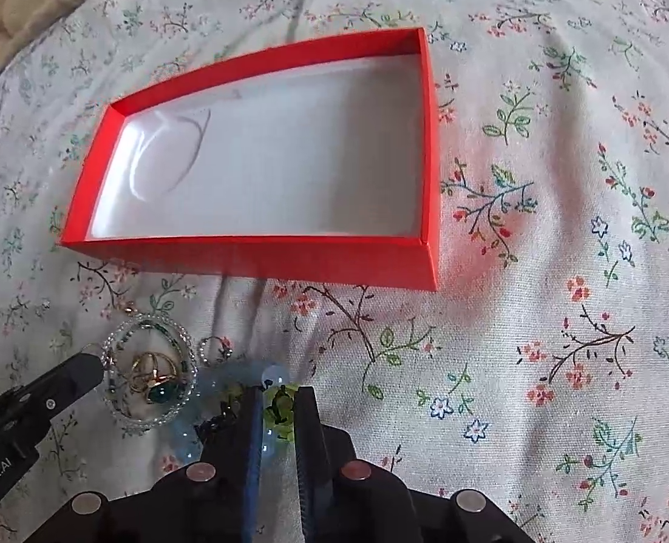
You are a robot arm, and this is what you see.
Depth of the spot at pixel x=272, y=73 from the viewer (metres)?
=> Approx. 0.155 metres
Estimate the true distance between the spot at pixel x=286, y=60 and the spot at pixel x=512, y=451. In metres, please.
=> Approx. 0.189 metres
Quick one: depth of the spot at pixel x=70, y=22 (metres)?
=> Approx. 0.321 metres
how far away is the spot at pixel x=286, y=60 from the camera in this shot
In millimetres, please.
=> Approx. 148 millimetres
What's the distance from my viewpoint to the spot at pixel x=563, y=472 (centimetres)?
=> Approx. 11.4 centimetres
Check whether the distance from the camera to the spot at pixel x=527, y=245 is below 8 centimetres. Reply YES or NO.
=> NO
